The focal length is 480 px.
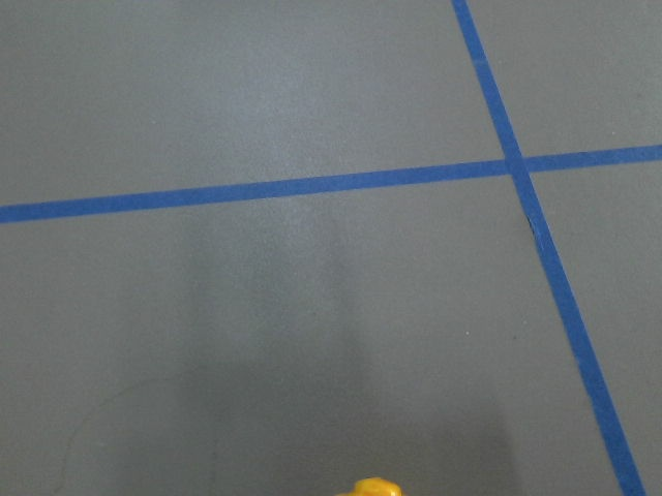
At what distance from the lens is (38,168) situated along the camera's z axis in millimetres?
254

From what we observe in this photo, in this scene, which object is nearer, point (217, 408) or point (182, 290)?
point (217, 408)

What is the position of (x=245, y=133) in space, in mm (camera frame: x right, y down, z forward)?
(-48, -64, 270)

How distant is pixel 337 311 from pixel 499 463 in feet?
0.314

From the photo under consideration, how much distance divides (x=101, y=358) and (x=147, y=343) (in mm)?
20

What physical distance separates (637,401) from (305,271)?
16.5cm

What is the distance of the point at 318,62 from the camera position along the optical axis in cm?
29.6

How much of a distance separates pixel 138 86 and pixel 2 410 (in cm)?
18.4

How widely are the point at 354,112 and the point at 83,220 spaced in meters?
0.159

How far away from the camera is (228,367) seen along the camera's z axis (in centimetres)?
21.5

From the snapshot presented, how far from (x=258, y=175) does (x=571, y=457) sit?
0.201m

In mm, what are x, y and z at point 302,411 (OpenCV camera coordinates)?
(-13, 73, 209)

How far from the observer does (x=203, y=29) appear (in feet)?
0.993

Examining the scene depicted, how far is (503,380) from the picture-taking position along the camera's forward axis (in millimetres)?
219

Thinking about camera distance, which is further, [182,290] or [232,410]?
[182,290]

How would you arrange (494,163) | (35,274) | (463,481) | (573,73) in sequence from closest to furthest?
(463,481) → (35,274) → (494,163) → (573,73)

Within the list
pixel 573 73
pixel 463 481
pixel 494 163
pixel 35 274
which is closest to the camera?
pixel 463 481

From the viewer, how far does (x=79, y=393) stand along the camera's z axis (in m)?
0.207

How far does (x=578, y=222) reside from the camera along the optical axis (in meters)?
0.256

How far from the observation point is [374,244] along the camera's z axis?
0.245 metres

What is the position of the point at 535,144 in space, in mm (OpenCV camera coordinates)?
(119, -59, 277)

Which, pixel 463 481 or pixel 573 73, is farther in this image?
pixel 573 73

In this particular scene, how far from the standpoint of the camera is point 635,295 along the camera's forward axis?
0.788ft
